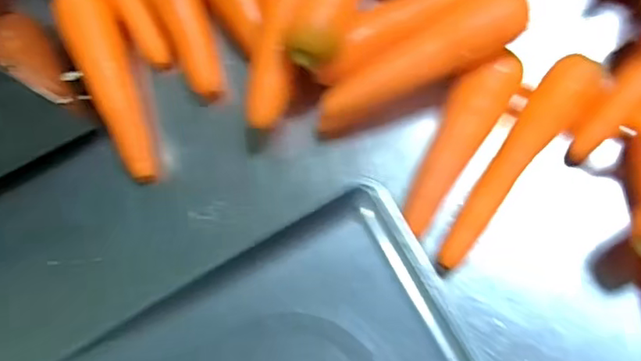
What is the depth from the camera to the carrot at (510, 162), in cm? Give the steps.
Edges: (601, 64), (436, 265)
True size across the view ≈ 20.2 cm
Size in the image = √((601 - 436)² + (265 - 64)²) = 260 px
Focal length ≈ 600 px
Distance = focal length × true size / size in the image = 600 × 20.2 / 260 = 46.6 cm
